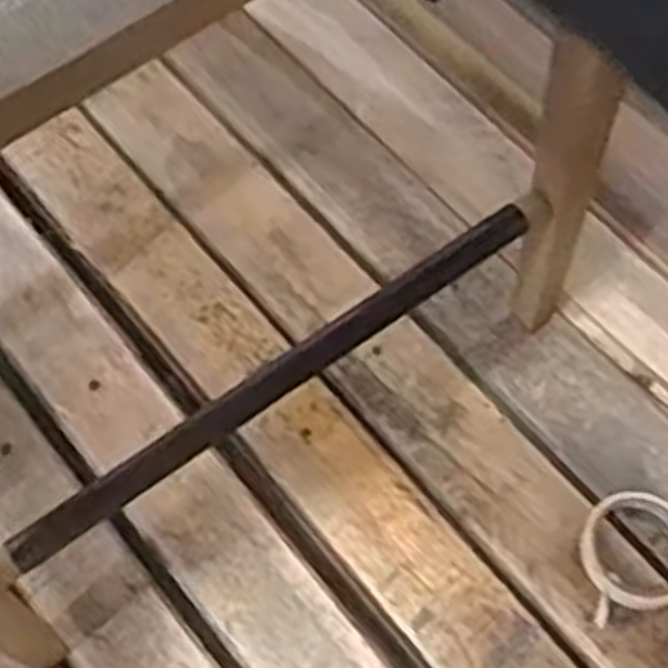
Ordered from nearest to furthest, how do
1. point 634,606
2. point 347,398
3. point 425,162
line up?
point 634,606, point 347,398, point 425,162

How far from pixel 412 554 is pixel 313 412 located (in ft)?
0.477

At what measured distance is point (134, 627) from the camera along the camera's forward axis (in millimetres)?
867

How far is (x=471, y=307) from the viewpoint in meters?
0.986

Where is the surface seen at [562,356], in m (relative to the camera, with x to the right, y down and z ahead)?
(0.196, 0.020, 0.957)

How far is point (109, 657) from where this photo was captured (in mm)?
855

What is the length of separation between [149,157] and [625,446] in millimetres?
504

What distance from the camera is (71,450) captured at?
0.943m

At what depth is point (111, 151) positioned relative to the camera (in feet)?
3.403

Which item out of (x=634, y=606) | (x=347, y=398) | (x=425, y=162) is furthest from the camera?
(x=425, y=162)

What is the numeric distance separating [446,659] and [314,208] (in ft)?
1.373

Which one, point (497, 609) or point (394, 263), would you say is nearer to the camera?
point (497, 609)

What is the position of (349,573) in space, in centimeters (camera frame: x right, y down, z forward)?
(1.2, 19.1, 88.1)

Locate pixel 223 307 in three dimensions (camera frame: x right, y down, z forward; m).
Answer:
(-0.097, -0.024, 0.975)

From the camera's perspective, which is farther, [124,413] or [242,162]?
[242,162]

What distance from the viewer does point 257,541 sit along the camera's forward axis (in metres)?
0.886

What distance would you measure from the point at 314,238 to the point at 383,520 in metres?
0.263

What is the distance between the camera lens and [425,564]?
88.3 cm

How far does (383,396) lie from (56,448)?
11.17 inches

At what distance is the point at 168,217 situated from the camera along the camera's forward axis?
1006 mm

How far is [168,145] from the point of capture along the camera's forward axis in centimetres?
104.6

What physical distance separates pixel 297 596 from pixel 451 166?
42.4 cm

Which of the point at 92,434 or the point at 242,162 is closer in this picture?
the point at 92,434
